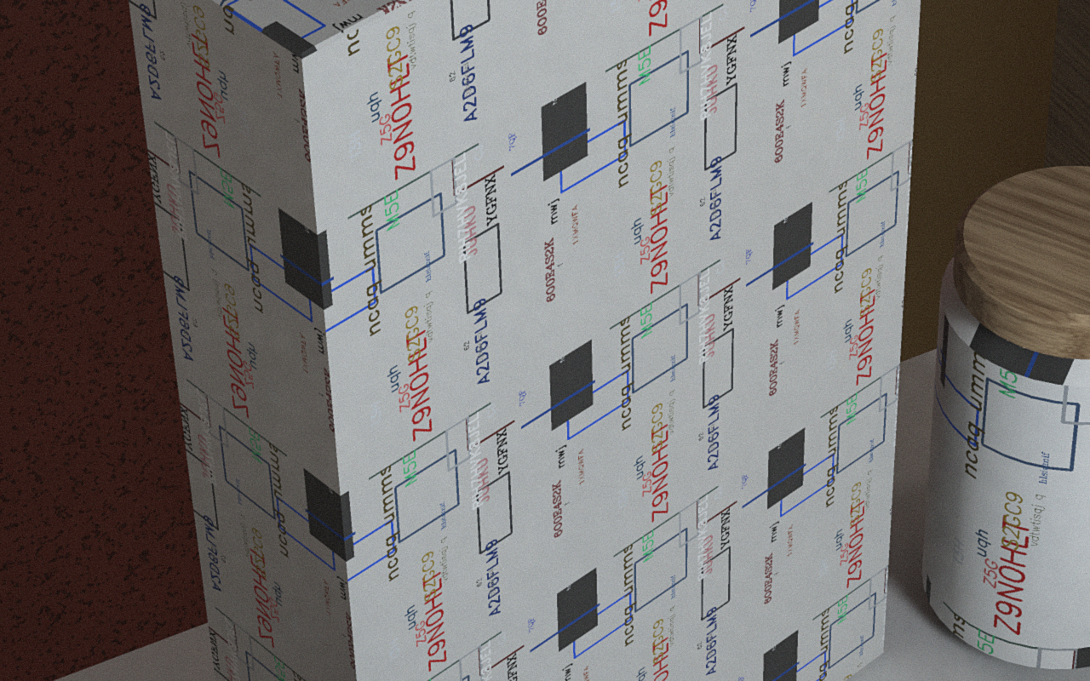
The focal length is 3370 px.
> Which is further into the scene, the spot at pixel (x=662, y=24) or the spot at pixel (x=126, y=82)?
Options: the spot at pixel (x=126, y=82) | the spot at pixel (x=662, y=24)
the spot at pixel (x=126, y=82)
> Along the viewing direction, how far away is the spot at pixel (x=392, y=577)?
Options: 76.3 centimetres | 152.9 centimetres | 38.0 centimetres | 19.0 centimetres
76.3 centimetres
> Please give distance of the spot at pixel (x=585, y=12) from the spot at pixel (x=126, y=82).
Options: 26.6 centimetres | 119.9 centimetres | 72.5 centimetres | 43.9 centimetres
43.9 centimetres
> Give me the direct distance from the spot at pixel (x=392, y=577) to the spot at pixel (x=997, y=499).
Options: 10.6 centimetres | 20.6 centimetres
20.6 centimetres
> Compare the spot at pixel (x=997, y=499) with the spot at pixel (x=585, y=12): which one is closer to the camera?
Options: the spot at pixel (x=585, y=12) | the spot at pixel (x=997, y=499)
the spot at pixel (x=585, y=12)
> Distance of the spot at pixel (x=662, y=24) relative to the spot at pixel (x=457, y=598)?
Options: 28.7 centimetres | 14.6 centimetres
14.6 centimetres
